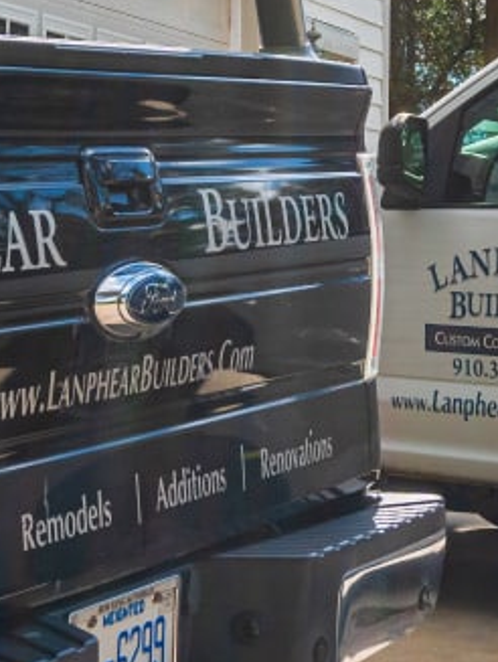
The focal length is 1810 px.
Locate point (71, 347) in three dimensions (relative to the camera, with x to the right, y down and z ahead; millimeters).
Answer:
(-265, 24, 2721)

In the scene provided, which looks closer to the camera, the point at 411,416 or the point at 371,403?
the point at 371,403

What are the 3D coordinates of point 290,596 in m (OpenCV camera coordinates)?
(0.07, 0.46, 3.20)

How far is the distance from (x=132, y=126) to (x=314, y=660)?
1.03 m

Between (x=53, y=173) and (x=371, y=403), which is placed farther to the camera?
(x=371, y=403)

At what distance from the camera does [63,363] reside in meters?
2.71

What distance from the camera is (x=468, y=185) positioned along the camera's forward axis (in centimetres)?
612

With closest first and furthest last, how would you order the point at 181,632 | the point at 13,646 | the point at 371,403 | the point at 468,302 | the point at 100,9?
the point at 13,646 < the point at 181,632 < the point at 371,403 < the point at 468,302 < the point at 100,9

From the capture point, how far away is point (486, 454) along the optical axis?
608cm

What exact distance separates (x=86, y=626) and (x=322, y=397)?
835 millimetres

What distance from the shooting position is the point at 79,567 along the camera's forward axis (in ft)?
9.14

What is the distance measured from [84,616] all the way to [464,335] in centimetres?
343

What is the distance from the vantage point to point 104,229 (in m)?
2.78

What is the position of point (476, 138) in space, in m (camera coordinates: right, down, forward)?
(0.78, -0.65, 6.14)

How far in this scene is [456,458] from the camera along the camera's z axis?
614 cm

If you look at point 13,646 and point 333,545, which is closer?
point 13,646

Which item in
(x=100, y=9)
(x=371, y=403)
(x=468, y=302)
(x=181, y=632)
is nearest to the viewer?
(x=181, y=632)

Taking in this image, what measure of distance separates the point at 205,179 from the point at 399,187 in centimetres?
310

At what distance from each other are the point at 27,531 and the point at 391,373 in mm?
3681

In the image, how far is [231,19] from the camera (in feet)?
34.1

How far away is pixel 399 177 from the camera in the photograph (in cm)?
604

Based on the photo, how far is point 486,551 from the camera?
24.2 feet

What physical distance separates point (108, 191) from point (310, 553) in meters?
0.84
